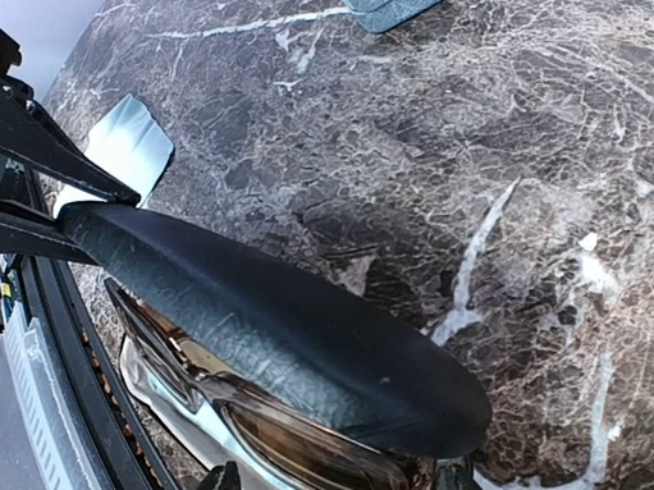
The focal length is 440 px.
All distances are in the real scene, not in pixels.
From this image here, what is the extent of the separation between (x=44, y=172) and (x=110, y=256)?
0.168ft

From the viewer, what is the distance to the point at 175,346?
13.1 centimetres

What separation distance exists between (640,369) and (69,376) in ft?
1.004

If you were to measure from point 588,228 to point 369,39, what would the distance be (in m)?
0.128

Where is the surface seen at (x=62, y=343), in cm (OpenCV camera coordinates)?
(-18.9, 6.8, 26.8)

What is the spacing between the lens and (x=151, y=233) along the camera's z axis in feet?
0.320

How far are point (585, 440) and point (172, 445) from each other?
0.169 metres

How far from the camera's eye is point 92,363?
0.240 metres

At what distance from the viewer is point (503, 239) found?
0.129m

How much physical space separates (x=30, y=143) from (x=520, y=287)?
0.158m

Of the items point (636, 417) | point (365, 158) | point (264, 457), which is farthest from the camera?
point (365, 158)

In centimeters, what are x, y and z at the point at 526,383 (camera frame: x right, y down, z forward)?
(5.7, 3.9, 11.2)

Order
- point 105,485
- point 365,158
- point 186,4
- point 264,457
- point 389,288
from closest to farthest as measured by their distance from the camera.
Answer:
point 264,457 < point 389,288 < point 365,158 < point 105,485 < point 186,4

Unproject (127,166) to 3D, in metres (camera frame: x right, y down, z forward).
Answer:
(-0.134, -0.053, 0.271)

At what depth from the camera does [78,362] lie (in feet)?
0.805

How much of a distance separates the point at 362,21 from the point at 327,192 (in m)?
0.079

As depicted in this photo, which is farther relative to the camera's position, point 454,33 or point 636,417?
point 454,33

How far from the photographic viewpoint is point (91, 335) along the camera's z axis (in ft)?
0.797

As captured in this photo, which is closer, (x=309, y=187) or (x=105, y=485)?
(x=309, y=187)

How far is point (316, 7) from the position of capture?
0.216m

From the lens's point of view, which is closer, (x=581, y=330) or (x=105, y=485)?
(x=581, y=330)

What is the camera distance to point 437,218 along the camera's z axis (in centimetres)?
14.3

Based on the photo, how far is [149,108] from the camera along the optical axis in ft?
0.933
